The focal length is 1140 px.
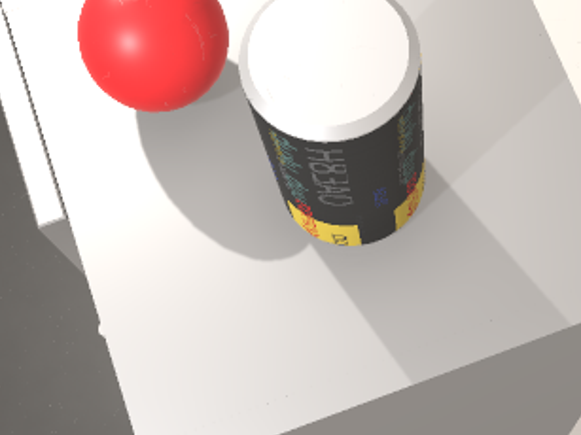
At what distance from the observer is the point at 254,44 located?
1.375ft

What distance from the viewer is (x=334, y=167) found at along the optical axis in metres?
0.428

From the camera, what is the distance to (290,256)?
0.519m

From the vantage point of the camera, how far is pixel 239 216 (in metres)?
0.529

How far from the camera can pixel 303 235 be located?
52.2 centimetres

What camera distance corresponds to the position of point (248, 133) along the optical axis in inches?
21.37
